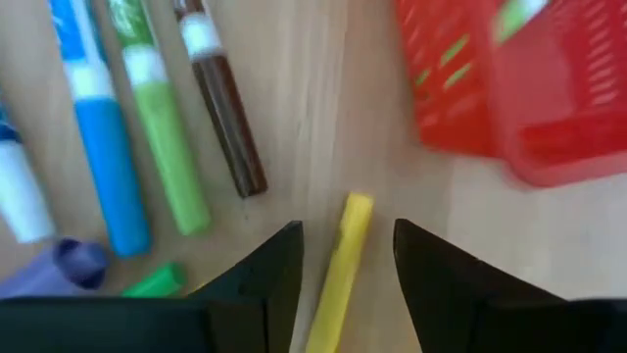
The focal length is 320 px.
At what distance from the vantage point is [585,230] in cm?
12.4

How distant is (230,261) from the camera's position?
0.105m

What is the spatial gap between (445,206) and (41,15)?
5.79 inches

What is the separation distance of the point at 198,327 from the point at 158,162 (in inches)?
2.88

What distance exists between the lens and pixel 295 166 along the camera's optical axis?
0.108 m

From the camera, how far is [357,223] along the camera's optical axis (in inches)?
4.19

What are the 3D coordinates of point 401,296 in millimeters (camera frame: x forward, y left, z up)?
(113, -31, -43)

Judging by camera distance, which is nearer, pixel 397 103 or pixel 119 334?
pixel 119 334

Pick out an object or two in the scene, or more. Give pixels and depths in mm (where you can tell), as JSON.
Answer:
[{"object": "yellow marker", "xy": [340, 267], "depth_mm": 106}, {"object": "brown marker", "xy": [223, 108], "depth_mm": 98}, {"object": "red basket", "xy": [510, 88]}, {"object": "green marker", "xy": [162, 137], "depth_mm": 95}, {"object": "blue marker", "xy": [98, 137], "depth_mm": 91}]

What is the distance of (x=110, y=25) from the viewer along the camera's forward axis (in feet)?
0.323

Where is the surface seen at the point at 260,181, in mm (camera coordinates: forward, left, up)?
(101, 18, -1)

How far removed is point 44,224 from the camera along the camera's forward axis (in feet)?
0.301

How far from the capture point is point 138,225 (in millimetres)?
93

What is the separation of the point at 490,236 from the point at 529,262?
20 mm

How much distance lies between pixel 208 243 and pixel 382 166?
65 mm

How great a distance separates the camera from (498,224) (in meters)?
0.119

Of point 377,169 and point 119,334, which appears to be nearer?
point 119,334

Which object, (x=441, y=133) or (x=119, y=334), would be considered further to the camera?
(x=441, y=133)
